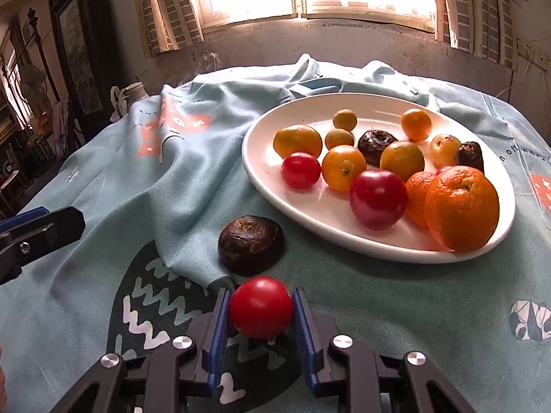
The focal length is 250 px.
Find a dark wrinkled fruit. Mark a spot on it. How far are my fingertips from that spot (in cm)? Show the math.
Where the fingertips would meet: pixel (265, 301), depth ~ 12.9 cm
Dark wrinkled fruit: pixel (250, 245), depth ~ 14.5 cm
Forward = object depth - fingertip depth = 14.5 - 12.9 = 1.6 cm
Right of the fingertips ~ -0.8 cm
Down from the fingertips ~ -2.9 cm
Distance = sqrt(forward**2 + right**2 + down**2) = sqrt(1.6**2 + (-0.8)**2 + (-2.9)**2) = 3.4 cm
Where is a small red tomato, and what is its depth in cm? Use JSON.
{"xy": [261, 307], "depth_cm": 10.8}
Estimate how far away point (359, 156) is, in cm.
16.2
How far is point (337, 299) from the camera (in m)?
0.134
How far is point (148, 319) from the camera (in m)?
0.146
